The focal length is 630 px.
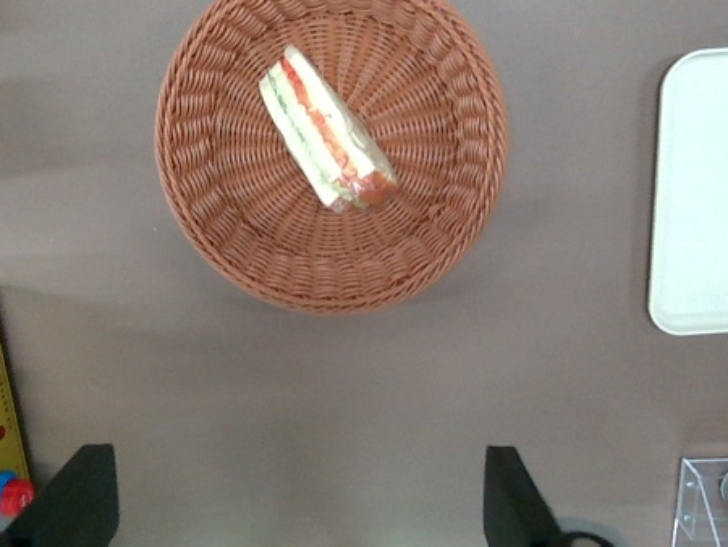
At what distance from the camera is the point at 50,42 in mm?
544

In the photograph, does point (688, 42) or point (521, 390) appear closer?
point (688, 42)

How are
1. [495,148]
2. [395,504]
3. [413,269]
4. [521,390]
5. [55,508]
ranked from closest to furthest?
[55,508]
[495,148]
[413,269]
[521,390]
[395,504]

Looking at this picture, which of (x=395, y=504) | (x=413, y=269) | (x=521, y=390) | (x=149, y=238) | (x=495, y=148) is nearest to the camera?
(x=495, y=148)

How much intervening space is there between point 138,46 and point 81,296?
250mm

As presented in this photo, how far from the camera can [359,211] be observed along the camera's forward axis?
57.6cm

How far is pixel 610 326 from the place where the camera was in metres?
0.62

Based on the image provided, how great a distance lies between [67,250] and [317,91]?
30.4cm

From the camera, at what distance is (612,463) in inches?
26.43

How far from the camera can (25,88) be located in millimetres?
557

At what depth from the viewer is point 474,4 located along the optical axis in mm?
532

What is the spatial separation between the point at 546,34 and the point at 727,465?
1.583ft

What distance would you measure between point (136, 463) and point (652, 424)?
1.793 ft

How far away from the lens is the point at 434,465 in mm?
674

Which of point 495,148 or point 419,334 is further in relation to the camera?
point 419,334

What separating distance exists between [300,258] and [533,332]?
24.1 cm

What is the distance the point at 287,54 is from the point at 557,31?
0.768 ft

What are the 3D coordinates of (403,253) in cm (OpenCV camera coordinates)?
(3.6, -1.9, 57.2)

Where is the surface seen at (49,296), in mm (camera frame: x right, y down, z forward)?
(-314, 23, 619)

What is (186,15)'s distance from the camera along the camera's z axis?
0.54 m

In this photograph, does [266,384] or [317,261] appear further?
[266,384]

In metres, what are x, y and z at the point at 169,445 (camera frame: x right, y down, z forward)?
(-0.208, 0.184, 0.670)

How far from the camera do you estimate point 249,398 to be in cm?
65.2
